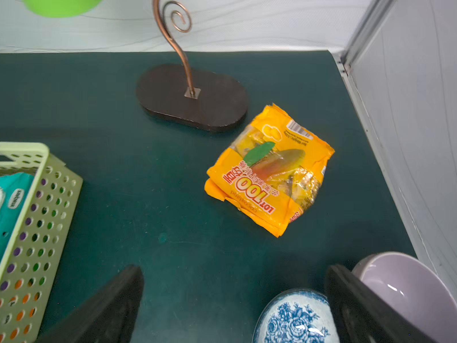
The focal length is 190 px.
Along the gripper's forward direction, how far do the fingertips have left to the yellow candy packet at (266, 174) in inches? 7.4 inches
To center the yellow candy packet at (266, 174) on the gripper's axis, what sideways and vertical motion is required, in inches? 1.9 inches right, 1.9 inches down
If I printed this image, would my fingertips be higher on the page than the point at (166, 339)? yes
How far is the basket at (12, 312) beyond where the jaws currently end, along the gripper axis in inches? 2.1 inches
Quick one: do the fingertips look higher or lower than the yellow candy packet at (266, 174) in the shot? lower
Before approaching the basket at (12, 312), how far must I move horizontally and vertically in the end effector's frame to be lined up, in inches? 9.2 inches left, 5.2 inches down
